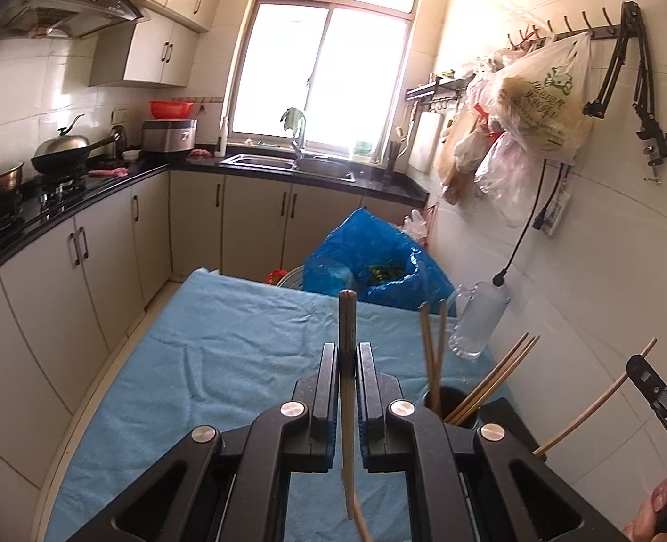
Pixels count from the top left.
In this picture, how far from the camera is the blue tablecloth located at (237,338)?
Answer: 48.5 centimetres
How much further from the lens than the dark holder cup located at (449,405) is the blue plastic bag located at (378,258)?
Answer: 57.2 centimetres
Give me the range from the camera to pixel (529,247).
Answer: 63.8 centimetres
